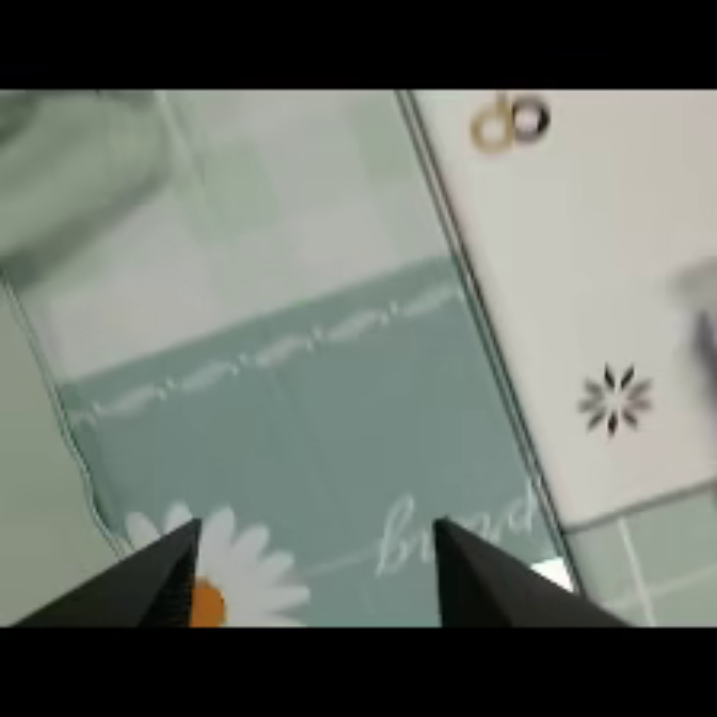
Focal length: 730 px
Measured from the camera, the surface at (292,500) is 382mm away.
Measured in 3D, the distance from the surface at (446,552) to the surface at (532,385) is 214mm.
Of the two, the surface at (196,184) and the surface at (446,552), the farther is the surface at (196,184).
